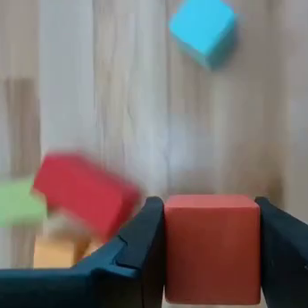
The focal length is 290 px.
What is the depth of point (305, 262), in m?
0.06
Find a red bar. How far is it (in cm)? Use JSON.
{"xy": [84, 188], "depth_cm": 18.1}
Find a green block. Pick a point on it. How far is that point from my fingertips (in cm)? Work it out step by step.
Where the fingertips would meet: pixel (206, 212), depth ≈ 11.0 cm
Green block: pixel (8, 203), depth ≈ 20.3 cm
Ahead = object depth - fingertip depth = 20.3 - 11.0 = 9.3 cm
Right of the fingertips ≈ -13.1 cm
Down from the fingertips ≈ 1.1 cm
Distance = sqrt(ahead^2 + right^2 + down^2) = sqrt(9.3^2 + (-13.1)^2 + 1.1^2) = 16.1 cm
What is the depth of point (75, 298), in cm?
3.6
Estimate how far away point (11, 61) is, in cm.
21.8
